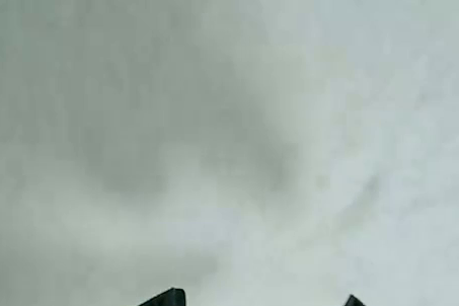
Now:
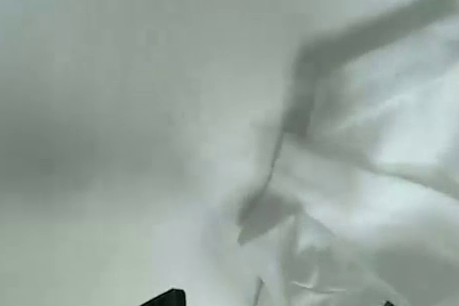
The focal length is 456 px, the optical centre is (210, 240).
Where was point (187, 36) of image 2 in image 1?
out of view
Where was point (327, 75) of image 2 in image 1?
out of view
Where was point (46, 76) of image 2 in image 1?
out of view
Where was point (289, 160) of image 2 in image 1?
out of view
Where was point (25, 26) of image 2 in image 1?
out of view
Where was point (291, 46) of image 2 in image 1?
out of view
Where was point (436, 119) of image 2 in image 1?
out of view
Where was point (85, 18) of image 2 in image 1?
out of view
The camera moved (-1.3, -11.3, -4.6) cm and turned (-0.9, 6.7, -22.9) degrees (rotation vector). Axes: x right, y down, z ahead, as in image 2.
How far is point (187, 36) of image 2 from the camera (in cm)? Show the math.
In image 1: out of view, so can't triangulate
Estimated depth ~ 15.1 cm
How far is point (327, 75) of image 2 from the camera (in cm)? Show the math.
In image 1: out of view, so can't triangulate
Estimated depth ~ 15.8 cm
